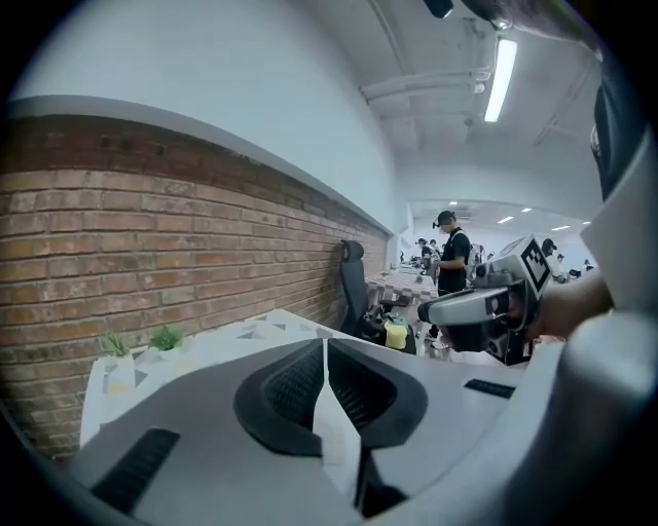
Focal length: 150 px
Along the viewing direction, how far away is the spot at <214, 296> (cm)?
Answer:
49.9 centimetres.
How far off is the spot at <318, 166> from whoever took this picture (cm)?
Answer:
71.3 centimetres.
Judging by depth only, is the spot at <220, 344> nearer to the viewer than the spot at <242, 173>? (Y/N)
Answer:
Y.
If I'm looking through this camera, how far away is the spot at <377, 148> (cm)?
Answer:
157.9 centimetres.
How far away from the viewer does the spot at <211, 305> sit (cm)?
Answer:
49.0 centimetres.
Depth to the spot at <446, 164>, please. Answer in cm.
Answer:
210.4 centimetres.
